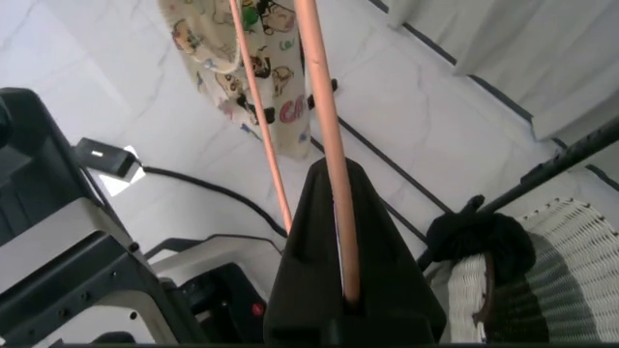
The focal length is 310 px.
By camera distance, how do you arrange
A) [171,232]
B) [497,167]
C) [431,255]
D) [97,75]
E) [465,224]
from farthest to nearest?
[97,75], [497,167], [171,232], [431,255], [465,224]

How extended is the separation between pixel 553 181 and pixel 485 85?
46.8 centimetres

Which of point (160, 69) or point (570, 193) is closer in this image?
point (570, 193)

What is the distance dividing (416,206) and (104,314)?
3.280 feet

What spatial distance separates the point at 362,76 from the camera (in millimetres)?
1363

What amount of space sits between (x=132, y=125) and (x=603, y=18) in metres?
1.637

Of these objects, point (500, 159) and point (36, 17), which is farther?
point (36, 17)

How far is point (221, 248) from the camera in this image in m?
0.814

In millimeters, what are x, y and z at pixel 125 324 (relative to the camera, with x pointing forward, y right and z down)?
(323, -188, 155)

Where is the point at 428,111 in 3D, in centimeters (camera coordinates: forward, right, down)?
(129.0, 50.6, -26.2)

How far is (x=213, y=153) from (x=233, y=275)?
548 millimetres

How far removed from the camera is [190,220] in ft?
3.556

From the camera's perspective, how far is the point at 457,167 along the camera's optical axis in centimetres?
118.8

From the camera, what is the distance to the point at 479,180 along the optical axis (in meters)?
1.169

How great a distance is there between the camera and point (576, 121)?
42.15 inches

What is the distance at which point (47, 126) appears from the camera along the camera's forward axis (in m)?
0.407

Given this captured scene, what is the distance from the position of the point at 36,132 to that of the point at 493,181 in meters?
1.304

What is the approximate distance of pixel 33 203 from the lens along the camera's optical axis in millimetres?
362

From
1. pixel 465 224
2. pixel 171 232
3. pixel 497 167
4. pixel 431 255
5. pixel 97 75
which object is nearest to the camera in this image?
pixel 465 224

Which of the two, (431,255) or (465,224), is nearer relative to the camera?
(465,224)

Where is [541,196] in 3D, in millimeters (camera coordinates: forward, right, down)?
(1145, 868, 80)

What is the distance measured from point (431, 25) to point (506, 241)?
114.6cm

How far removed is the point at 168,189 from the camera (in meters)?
1.126
